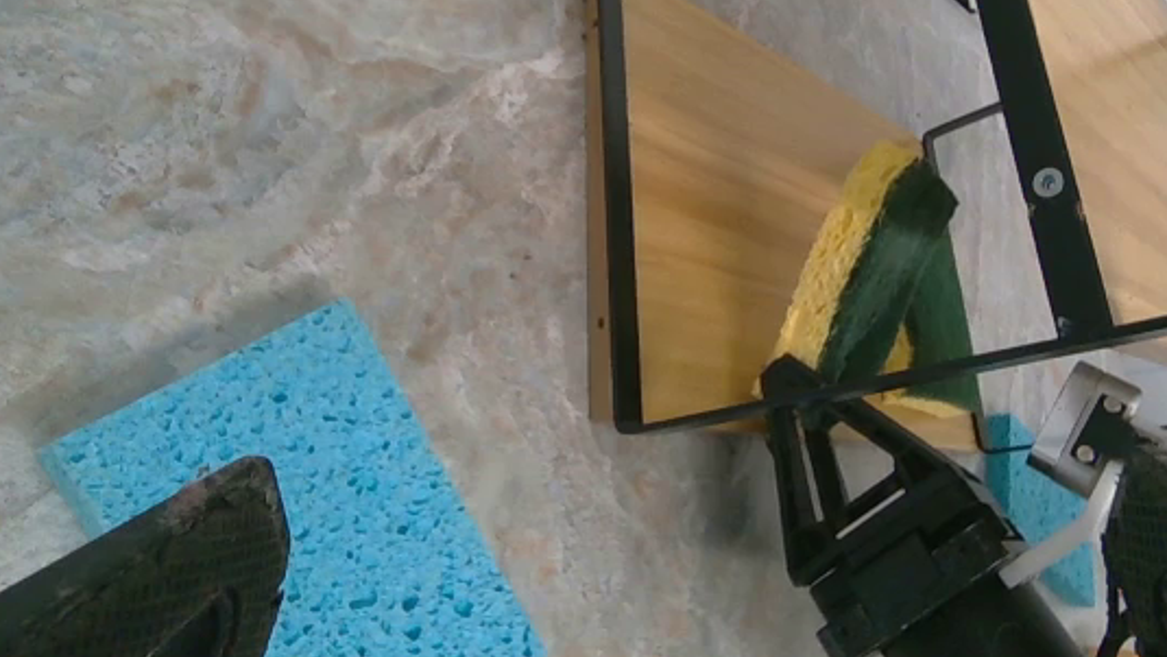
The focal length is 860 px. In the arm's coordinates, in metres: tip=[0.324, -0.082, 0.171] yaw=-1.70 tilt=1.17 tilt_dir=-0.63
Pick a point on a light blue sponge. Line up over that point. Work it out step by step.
Light blue sponge: at (404, 625)
Spot straight below the gripper: (163, 566)
Gap right in the picture ≈ 0.057 m
Gap up in the picture ≈ -0.012 m
Picture right, in the arm's axes = (cos(yaw), sin(yaw)) = (cos(-1.70), sin(-1.70)) = (-0.129, -0.992)
Picture up, in the arm's axes = (-sin(yaw), cos(yaw)) = (0.992, -0.129)
Move = gap right × picture right + gap up × picture up = 0.057 × (-0.129, -0.992) + (-0.012) × (0.992, -0.129) = (-0.019, -0.055) m
New position = tip + move = (0.324, -0.082) + (-0.019, -0.055) = (0.305, -0.137) m
Distance to move = √((-0.019)² + (-0.055)²) = 0.058 m
Already lined up (within 0.02 m)? 0.058 ≥ 0.02, so no
